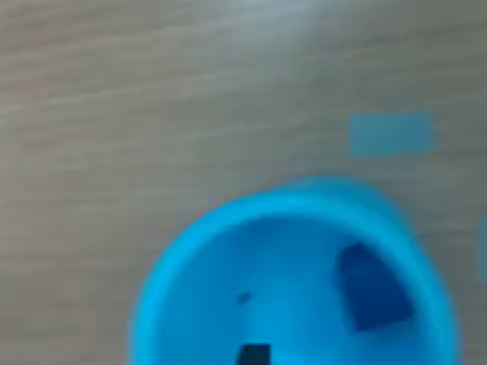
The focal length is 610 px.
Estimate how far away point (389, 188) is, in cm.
25.2
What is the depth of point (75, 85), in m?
0.264
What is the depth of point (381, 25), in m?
0.243
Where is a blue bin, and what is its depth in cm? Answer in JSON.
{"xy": [251, 275], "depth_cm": 25.8}
